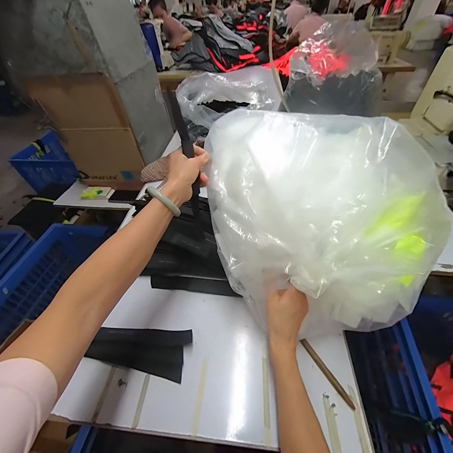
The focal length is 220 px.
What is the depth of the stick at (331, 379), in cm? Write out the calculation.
Edge pixels: (301, 339), (354, 409)
Real span ≈ 16.3 cm
Span in the image = √((354 - 301)² + (409 - 339)²) = 88 px
Distance from the camera = focal length · real span / span in the image = 220 · 16.3 / 88 = 40.8 cm
